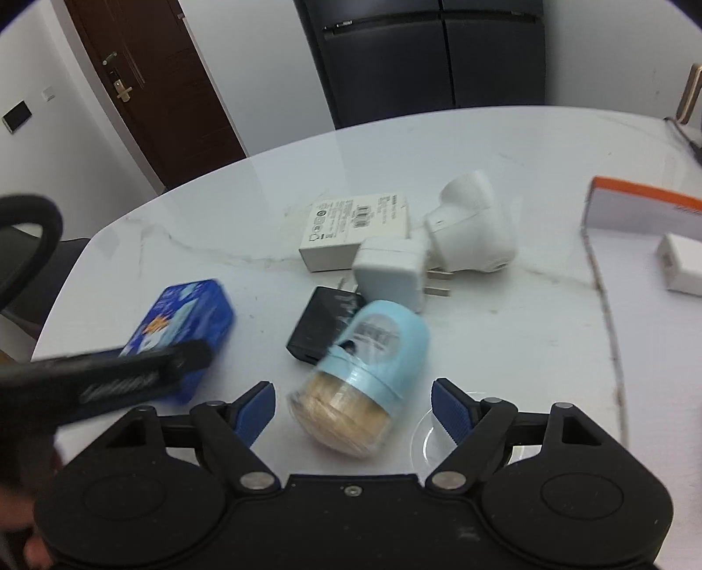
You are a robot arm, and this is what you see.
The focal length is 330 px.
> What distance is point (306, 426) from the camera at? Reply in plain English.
Maybe 143 mm.
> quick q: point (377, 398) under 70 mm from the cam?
No.
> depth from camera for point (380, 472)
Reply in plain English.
151 mm, roughly.
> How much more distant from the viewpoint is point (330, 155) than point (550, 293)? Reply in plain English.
160 mm.
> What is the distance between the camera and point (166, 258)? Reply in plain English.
Roughly 307 mm.
